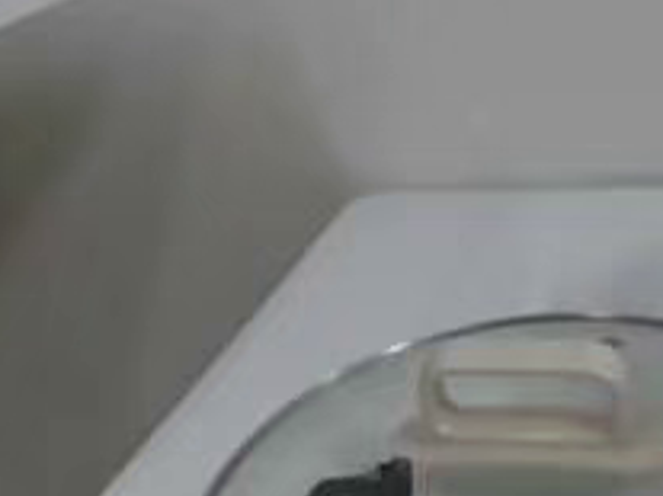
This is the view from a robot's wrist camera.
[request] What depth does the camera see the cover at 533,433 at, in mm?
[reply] roughly 416 millimetres
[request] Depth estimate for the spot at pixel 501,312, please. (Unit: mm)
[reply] roughly 583 millimetres
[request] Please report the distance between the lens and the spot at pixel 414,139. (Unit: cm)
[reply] roughly 75.7 centimetres
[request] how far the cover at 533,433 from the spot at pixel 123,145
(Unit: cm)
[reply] roughly 51.0 centimetres
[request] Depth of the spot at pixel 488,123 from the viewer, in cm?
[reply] roughly 73.2 centimetres
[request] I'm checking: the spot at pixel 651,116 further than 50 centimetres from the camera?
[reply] yes
